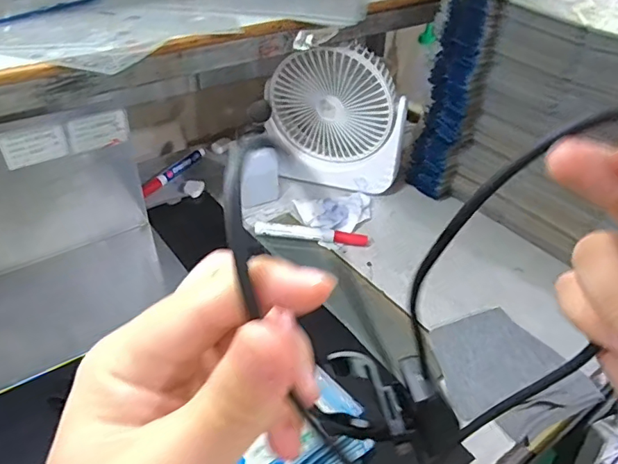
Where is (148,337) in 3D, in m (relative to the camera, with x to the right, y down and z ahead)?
(-0.049, 0.032, 0.152)

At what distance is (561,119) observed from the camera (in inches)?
21.02

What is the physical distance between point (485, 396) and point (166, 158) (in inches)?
22.63

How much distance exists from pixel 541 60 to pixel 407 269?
0.875 ft

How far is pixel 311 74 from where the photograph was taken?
0.64 metres

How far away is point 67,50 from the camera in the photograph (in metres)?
0.43

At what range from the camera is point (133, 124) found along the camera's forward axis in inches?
31.62

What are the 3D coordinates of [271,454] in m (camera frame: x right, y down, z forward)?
(-0.028, 0.164, 0.371)

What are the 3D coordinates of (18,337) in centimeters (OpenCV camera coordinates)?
(-36.6, 13.2, 63.3)

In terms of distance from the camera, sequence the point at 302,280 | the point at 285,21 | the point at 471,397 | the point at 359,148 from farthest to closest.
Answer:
the point at 359,148 → the point at 285,21 → the point at 471,397 → the point at 302,280

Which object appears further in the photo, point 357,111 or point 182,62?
point 357,111

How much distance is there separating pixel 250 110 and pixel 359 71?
147 millimetres

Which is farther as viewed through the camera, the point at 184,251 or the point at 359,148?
the point at 359,148

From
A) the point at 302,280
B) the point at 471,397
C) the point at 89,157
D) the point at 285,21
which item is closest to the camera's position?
the point at 302,280

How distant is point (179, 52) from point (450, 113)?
34.0 centimetres

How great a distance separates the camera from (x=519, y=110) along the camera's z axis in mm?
574

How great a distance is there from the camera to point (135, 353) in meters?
0.15

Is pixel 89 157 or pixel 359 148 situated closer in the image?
pixel 89 157

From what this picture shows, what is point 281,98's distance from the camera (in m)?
0.69

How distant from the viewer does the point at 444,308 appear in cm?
54.0

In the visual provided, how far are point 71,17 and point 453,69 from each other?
417 millimetres

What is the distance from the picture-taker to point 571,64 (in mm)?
507

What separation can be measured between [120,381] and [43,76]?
348 millimetres
